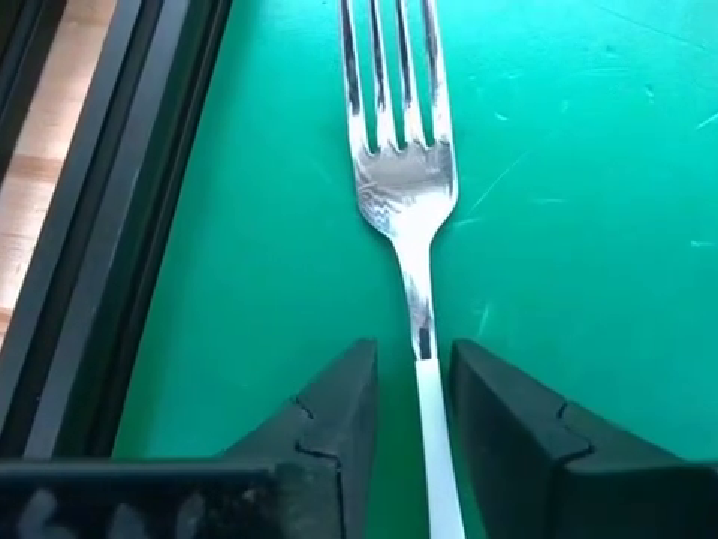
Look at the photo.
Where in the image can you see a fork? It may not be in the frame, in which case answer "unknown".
[400, 165]
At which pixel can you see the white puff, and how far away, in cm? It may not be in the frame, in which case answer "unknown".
unknown
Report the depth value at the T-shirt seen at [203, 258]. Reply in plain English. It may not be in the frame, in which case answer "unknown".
unknown
